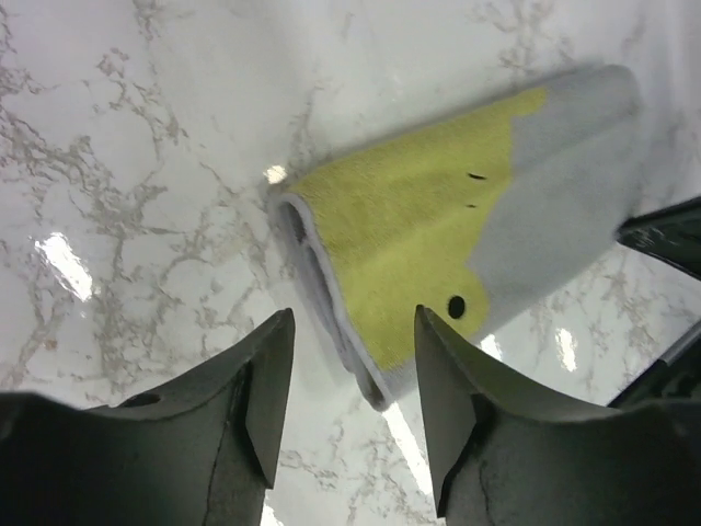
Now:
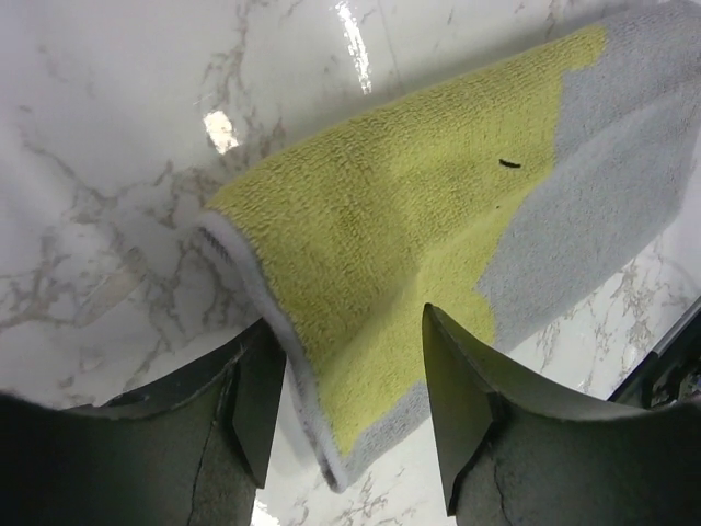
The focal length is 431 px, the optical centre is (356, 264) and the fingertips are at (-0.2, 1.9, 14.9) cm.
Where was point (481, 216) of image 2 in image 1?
[459, 210]
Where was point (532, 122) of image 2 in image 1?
[490, 150]
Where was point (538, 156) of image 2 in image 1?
[499, 172]
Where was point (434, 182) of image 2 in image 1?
[419, 185]
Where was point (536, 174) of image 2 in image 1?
[500, 184]
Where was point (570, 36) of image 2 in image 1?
[518, 95]
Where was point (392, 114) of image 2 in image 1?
[390, 145]
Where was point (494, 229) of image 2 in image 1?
[473, 222]
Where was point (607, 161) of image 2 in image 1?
[564, 177]
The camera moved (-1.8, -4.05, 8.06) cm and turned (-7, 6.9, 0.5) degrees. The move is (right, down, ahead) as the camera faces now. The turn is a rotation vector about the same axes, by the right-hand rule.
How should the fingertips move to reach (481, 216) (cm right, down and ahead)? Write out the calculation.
Match in image 1: (459, 210)
Lens distortion: small
Without the rotation = (459, 210) rotated by (7, -6.9, -0.5) degrees = (406, 156)
Disparity in x = 406 - 481 = -75 px
Pixels from centre = 406 - 356 = 50 px
Depth = (focal length * move right - pixels from centre * move ahead) / disparity = (431 * (-1.8) - 50 * 8.06) / (-75) = (-775.8 - 403) / (-75) = -1178.8 / (-75) = 15.7 cm
Right of the camera = (x - centre x) * depth / focal length = (481 - 356) * 15.7 / 431 = 4.6 cm
Down from the camera = (y - centre y) * depth / focal length = (216 - 264) * 15.7 / 431 = -1.7 cm
Offset = (right, down, depth) - fingertips = (4.6, -1.7, 15.7) - (-0.2, 1.9, 14.9) = (4.8, -3.6, 0.8) cm
Is that point where the fingertips would close? no
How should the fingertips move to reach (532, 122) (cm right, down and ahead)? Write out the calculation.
Match in image 1: (490, 150)
Lens distortion: small
Without the rotation = (490, 150) rotated by (7, -6.9, -0.5) degrees = (438, 95)
Disparity in x = 438 - 532 = -94 px
Pixels from centre = 438 - 356 = 82 px
Depth = (focal length * move right - pixels from centre * move ahead) / disparity = (431 * (-1.8) - 82 * 8.06) / (-94) = (-775.8 - 660.92) / (-94) = -1436.72 / (-94) = 15.3 cm
Right of the camera = (x - centre x) * depth / focal length = (532 - 356) * 15.3 / 431 = 6.2 cm
Down from the camera = (y - centre y) * depth / focal length = (122 - 264) * 15.3 / 431 = -5.0 cm
Offset = (right, down, depth) - fingertips = (6.2, -5.0, 15.3) - (-0.2, 1.9, 14.9) = (6.4, -6.9, 0.4) cm
Is that point where the fingertips would close? no
